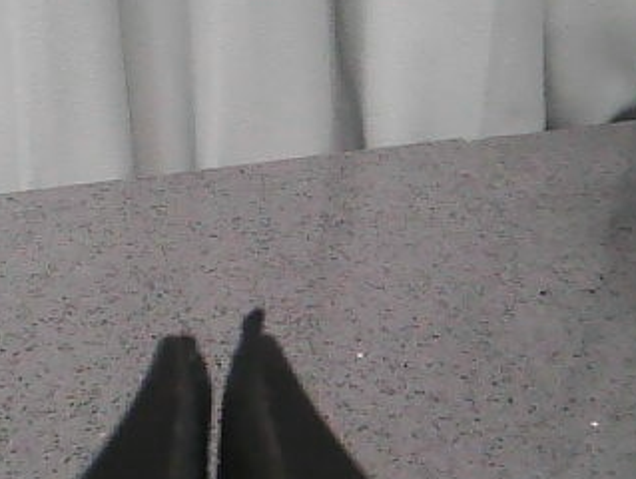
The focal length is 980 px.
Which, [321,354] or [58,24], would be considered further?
[58,24]

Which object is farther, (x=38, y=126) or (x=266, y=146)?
(x=266, y=146)

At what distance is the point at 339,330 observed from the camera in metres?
0.474

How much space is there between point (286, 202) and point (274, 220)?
0.074 ft

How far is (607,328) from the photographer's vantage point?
19.23 inches

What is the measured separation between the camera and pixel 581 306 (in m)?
0.502

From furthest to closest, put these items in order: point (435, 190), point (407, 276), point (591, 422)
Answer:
point (435, 190) > point (407, 276) > point (591, 422)

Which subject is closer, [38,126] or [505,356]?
[505,356]

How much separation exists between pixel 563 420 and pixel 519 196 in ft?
0.640

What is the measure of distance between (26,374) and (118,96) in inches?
7.57

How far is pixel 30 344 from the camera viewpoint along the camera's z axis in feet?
1.478

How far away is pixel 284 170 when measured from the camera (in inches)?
24.16

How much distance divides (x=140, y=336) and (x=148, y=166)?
0.180 metres

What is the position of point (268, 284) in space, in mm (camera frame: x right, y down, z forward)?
(-25, 23, 503)

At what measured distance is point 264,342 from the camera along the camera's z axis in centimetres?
11.1

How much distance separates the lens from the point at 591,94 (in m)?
0.726

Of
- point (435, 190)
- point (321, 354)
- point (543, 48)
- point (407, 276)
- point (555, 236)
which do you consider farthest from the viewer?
point (543, 48)

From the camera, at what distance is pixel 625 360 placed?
0.468 meters

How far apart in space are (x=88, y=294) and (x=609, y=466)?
245 mm

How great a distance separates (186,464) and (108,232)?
1.523 ft

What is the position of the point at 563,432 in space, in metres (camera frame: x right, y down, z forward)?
(0.098, 0.076, 0.424)

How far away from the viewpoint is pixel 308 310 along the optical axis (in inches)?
19.16

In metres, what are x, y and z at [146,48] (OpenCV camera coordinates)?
(-0.103, -0.114, 0.577)
